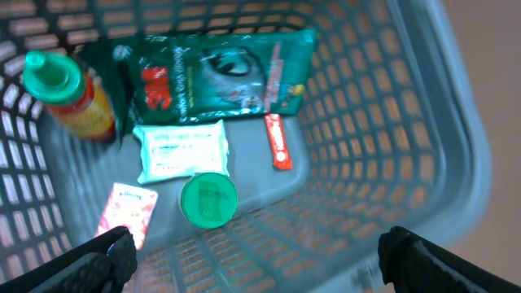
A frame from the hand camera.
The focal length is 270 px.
Operator: During a right-to-left gripper sweep in the camera's view, is the red-and-white packet at (131,203) reached after or before the gripper's present spot?
Robot: after
Operator: If they were matching objects, which would take up fewer pixels in this wrist-camera shot, the red-and-white packet at (131,203) or the ribbed green lid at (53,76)?
Robot: the red-and-white packet
Operator: Which way should the wrist camera pan, left or right, to push the red-and-white packet at (131,203) out of the image soonest?
Robot: right
Operator: When painting this scene from back to front, would the red-and-white packet at (131,203) be painted after the ribbed green lid?
Robot: no
Operator: Rotate the picture 90 degrees anticlockwise: which edge, top or bottom, is the ribbed green lid now closer to?
Robot: bottom
